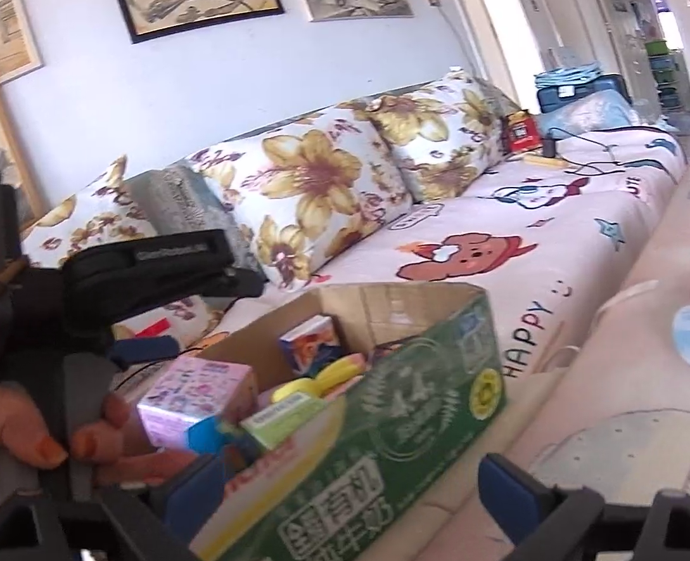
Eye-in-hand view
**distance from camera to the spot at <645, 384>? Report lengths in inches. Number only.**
11.0

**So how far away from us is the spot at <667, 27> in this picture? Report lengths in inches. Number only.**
135.7

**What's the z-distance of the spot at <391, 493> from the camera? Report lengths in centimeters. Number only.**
26.6

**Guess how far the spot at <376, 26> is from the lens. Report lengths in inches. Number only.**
65.1

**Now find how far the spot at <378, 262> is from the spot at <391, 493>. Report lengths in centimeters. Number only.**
75.2

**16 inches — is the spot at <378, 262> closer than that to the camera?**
No

